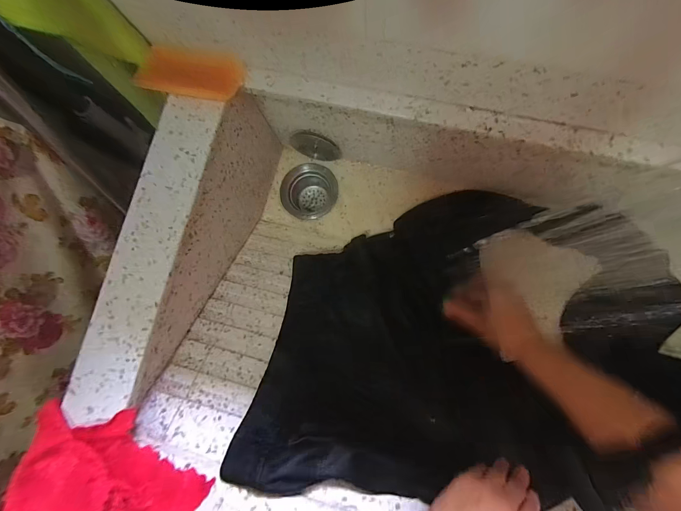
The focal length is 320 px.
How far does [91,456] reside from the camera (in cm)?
32.6

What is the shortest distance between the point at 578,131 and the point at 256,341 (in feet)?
1.526

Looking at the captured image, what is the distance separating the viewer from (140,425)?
1.209 feet

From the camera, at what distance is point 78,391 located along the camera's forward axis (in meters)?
0.348

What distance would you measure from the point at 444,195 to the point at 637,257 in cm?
27.9

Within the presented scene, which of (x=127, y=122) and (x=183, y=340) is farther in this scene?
(x=127, y=122)

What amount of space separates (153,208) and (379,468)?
391mm

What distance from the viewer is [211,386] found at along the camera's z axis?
40.1 centimetres

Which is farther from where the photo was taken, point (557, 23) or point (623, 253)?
point (623, 253)

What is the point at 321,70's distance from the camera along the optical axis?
0.366 metres

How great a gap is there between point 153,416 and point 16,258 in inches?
10.14

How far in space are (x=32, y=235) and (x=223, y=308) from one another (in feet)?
0.820

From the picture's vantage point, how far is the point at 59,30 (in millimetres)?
301

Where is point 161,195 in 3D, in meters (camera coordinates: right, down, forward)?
(-0.214, -0.071, 0.376)

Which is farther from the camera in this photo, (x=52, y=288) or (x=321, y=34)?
(x=52, y=288)

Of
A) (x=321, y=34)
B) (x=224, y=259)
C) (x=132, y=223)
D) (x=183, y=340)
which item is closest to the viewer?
(x=321, y=34)

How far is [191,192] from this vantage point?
1.234ft

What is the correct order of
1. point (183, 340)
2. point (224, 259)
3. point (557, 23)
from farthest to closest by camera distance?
1. point (224, 259)
2. point (183, 340)
3. point (557, 23)

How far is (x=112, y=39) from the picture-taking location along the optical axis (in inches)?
13.50

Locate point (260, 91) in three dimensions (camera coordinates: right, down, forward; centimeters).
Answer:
(-10.0, -20.5, 39.2)

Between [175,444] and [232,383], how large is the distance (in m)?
0.085

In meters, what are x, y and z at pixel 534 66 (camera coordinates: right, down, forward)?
(0.175, -0.171, 0.286)

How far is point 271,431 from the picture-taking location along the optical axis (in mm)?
360
